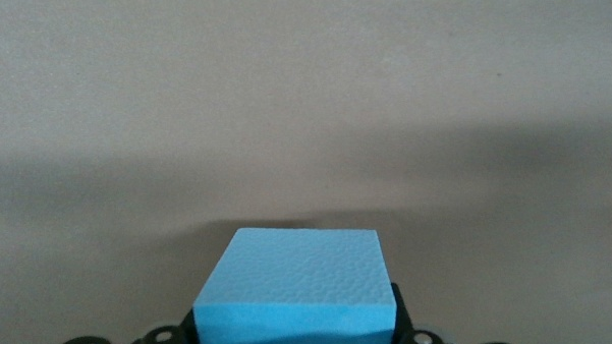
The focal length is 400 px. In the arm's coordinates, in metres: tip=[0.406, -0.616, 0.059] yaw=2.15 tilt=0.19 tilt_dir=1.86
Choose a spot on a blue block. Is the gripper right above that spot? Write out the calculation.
Blue block: at (296, 310)
Spot straight below the gripper: (304, 316)
Gap right in the image ≈ -0.007 m
Gap up in the image ≈ 0.025 m
Image right, in the arm's axes = (cos(yaw), sin(yaw)) = (cos(2.15), sin(2.15)) = (-0.547, 0.837)
Image up, in the arm's axes = (-sin(yaw), cos(yaw)) = (-0.837, -0.547)
Move = gap right × image right + gap up × image up = -0.007 × (-0.547, 0.837) + 0.025 × (-0.837, -0.547) = (-0.017, -0.020) m
Target = tip + move = (0.406, -0.616) + (-0.017, -0.020) = (0.389, -0.636) m
Distance to move = √((-0.017)² + (-0.020)²) = 0.026 m
Lined up (within 0.02 m)? 0.026 ≥ 0.02, so no
